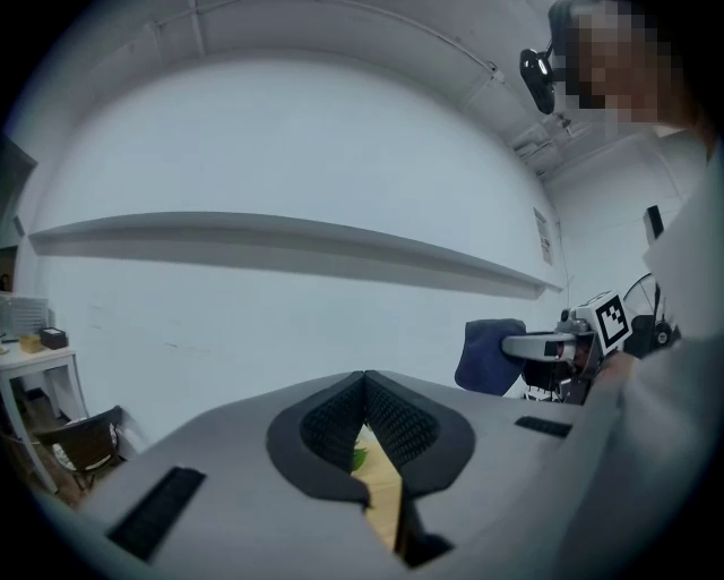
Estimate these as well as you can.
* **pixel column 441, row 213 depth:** 28.0 inches
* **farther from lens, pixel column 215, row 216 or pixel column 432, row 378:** pixel column 432, row 378
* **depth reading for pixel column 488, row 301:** 39.1 inches
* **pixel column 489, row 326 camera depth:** 8.5 inches
